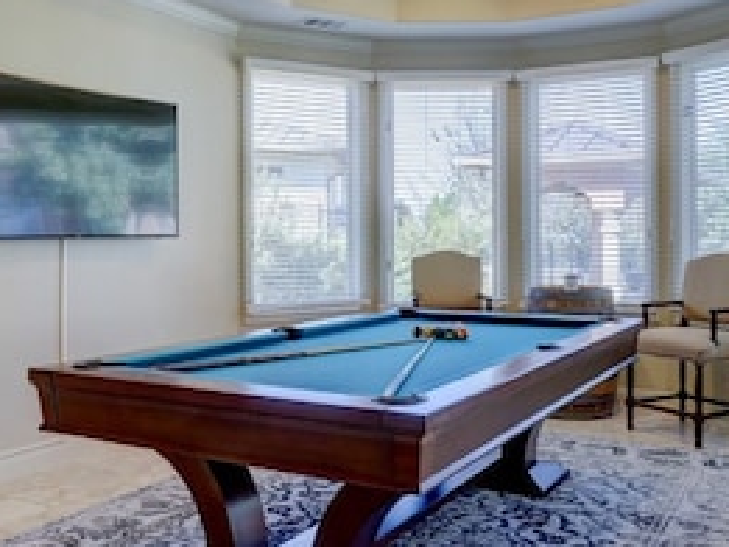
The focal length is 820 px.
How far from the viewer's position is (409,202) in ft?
20.3

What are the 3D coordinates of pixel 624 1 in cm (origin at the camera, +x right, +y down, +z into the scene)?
(166, -174, 515)

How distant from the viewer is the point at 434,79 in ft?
20.0

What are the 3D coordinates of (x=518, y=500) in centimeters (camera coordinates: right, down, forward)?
(69, 102, 373)

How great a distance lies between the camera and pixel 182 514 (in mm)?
3582

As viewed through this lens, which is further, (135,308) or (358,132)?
(358,132)

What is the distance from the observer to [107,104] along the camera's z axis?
14.9 ft

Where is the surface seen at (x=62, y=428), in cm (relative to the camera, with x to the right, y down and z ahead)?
(-90, 46, 249)

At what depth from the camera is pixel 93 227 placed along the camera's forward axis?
4491mm

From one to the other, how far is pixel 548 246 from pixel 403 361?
3328mm

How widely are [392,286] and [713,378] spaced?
2.28 meters

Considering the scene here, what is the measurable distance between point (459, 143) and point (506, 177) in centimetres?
44

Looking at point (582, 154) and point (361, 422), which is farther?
point (582, 154)

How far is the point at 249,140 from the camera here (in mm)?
5688

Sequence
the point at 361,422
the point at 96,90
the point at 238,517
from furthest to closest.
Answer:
the point at 96,90
the point at 238,517
the point at 361,422

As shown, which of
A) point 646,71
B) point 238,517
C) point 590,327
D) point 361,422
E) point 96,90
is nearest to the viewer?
point 361,422

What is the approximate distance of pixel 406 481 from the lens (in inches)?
75.9

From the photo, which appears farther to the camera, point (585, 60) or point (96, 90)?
point (585, 60)

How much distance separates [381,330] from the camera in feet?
12.7

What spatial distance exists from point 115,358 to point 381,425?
3.96 ft

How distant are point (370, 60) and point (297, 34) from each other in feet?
2.02

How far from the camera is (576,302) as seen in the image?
17.5 feet

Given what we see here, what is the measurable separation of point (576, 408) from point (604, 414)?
178 millimetres
